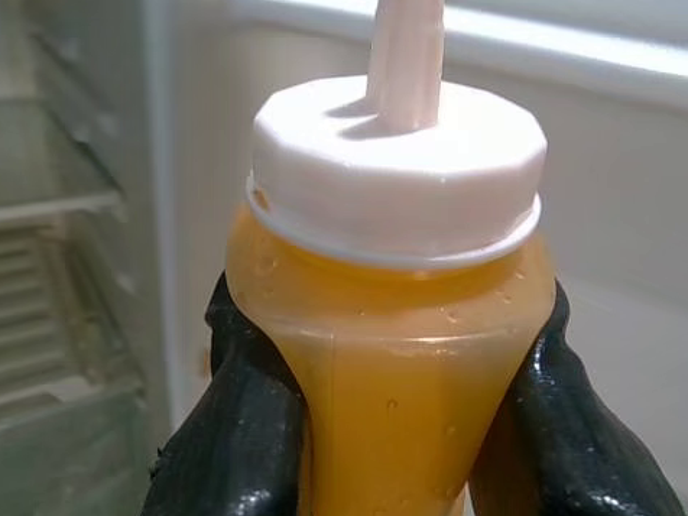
The surface at (312, 110) — depth? Give it in centimetres.
6.6 cm.
How far apart are the surface at (515, 126) and the surface at (78, 301) in real space, point to point? Give it in centimetres.
53.9 cm.
Estimate the camera's range to the surface at (78, 109). Give it in centimetres.
44.1 cm.
So is the surface at (515, 126) further from the camera than 5 cm, would you say? (yes/no)
Yes.
How far away does the surface at (458, 451) sit from the point where this was shot? Give it in centimetres.
7.2 cm.
Check whether the distance from the camera to the surface at (445, 372) exceeds 13 cm. (yes/no)
No.
Order the surface at (78, 301) and the surface at (174, 152) by distance to the camera: which is closest?
The surface at (174, 152).
